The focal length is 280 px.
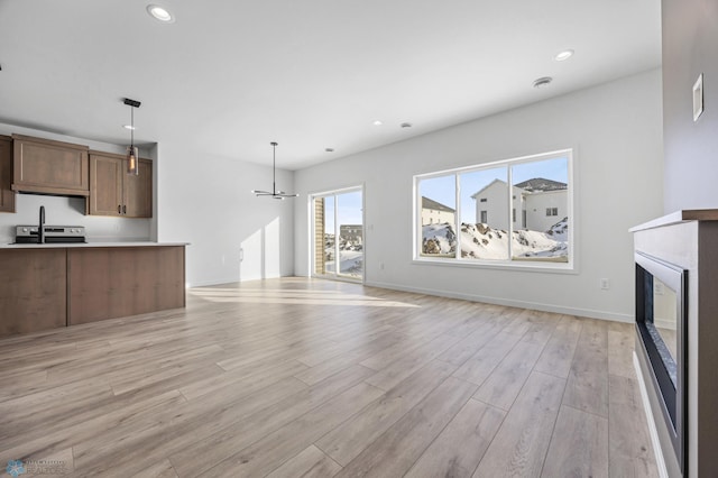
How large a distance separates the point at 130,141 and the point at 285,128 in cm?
311

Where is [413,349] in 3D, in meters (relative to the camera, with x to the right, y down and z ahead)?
(0.48, 0.98, 2.52)

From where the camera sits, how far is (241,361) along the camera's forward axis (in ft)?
7.52

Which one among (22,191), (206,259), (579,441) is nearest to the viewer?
(579,441)

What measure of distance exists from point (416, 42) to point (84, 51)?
10.3 feet

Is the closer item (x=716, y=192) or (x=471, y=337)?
(x=716, y=192)

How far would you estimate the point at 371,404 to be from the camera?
5.56 ft

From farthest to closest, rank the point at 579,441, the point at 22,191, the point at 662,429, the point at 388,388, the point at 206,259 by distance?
the point at 206,259 → the point at 22,191 → the point at 388,388 → the point at 579,441 → the point at 662,429

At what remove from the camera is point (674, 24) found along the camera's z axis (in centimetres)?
180

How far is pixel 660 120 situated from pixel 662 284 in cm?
284

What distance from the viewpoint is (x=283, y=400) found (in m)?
1.74

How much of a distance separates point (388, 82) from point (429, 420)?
335 cm

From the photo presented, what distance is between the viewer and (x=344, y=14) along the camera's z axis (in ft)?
7.56

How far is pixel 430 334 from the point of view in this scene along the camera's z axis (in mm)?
2895

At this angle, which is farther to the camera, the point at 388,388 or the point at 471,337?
the point at 471,337

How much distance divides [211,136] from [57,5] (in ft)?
9.66

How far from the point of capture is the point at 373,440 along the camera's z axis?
1.40 m

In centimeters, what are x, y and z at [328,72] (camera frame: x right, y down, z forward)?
(-34, -183, 313)

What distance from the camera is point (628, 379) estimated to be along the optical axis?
1960mm

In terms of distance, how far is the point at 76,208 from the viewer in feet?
16.4

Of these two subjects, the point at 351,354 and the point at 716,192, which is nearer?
the point at 716,192

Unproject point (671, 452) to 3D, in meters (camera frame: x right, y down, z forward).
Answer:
(1.12, 0.77, 1.02)

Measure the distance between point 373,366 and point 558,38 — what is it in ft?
10.8
